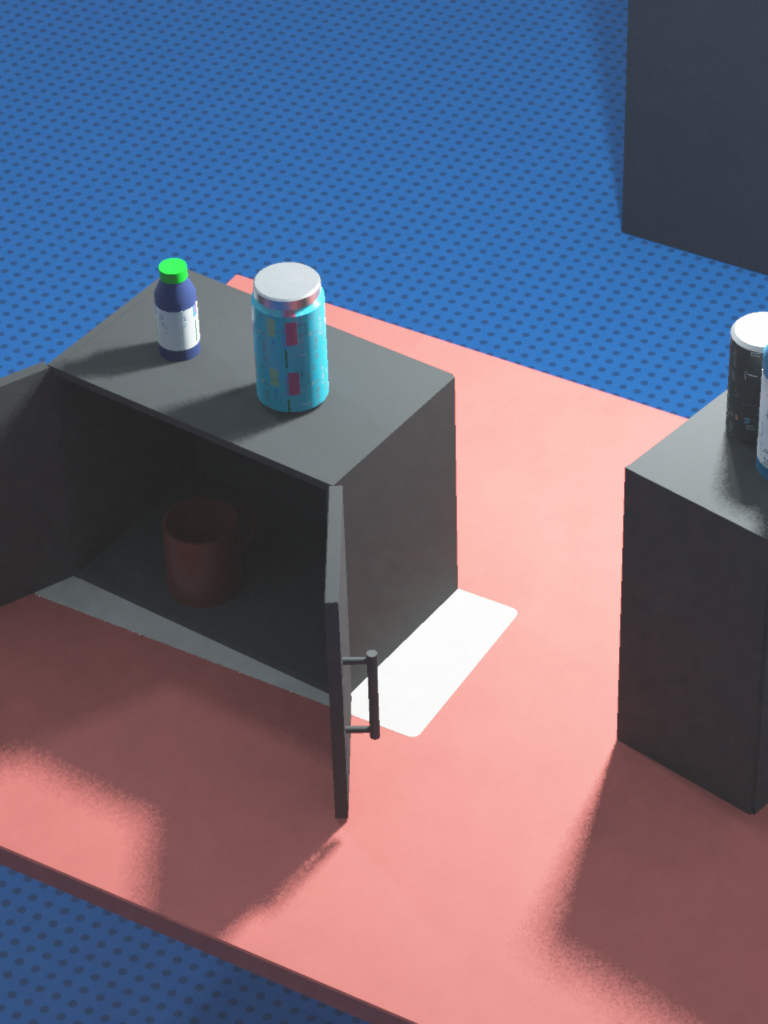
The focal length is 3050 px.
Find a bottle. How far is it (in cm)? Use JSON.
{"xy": [176, 312], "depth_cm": 328.7}
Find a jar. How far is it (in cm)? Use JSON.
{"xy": [289, 337], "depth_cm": 318.1}
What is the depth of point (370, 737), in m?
3.16
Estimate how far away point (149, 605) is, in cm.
346.4
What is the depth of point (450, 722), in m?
3.31
